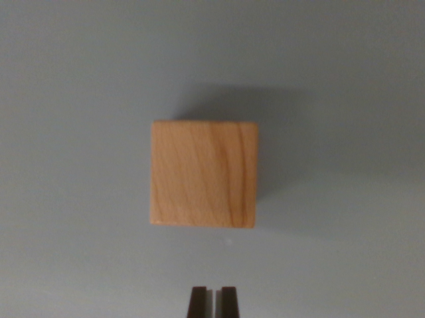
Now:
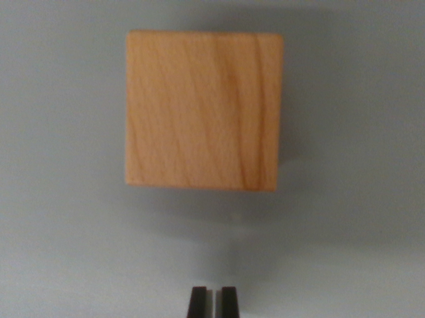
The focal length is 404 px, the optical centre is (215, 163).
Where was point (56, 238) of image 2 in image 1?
[93, 258]
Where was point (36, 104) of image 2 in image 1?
[78, 159]
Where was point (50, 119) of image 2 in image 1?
[89, 170]
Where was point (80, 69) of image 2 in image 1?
[112, 133]
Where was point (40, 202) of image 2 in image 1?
[81, 232]
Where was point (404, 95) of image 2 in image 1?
[350, 150]
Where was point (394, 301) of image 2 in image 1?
[347, 303]
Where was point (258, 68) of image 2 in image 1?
[240, 145]
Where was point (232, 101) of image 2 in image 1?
[223, 167]
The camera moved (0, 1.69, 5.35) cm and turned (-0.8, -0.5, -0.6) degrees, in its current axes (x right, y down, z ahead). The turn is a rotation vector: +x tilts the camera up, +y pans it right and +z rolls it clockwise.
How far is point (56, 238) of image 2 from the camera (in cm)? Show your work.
In image 1: (93, 258)
Lens distortion: small
With the camera's turn undone = (93, 258) rotated by (0.8, 0.5, 0.6) degrees = (96, 251)
Parallax in x = 96 − 56 = 40 px
Pixels from centre = 96 − 215 = -119 px
Depth = (focal length × move right − pixels from centre × move ahead) ÷ parallax = (404 × 0 − (-119) × 5.35) ÷ 40 = (0 − (-636.65)) ÷ 40 = 636.65 ÷ 40 = 15.9 cm
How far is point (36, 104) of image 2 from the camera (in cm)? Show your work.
In image 1: (78, 159)
Lens distortion: small
With the camera's turn undone = (78, 159) rotated by (0.8, 0.5, 0.6) degrees = (82, 152)
Parallax in y = 152 − 104 = 48 px
Pixels from centre = 152 − 163 = -11 px
Depth = (focal length × move down − pixels from centre × move ahead) ÷ parallax = (404 × 1.69 − (-11) × 5.35) ÷ 48 = (682.76 − (-58.85)) ÷ 48 = 741.61 ÷ 48 = 15.5 cm
